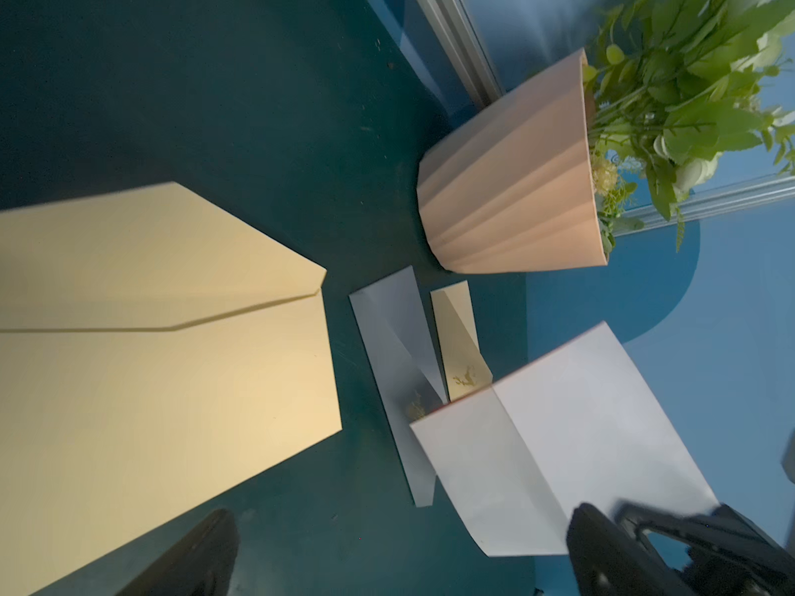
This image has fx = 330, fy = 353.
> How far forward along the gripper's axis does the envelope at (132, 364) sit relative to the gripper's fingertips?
2.9 inches
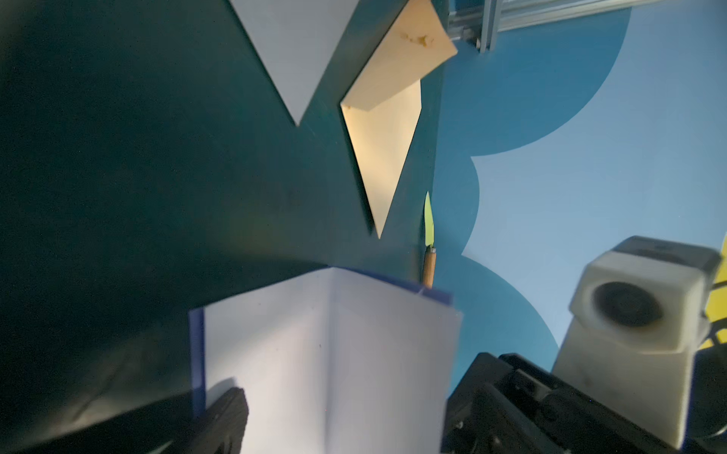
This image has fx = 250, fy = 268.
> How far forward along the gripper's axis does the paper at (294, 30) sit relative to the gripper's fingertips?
2.4 inches
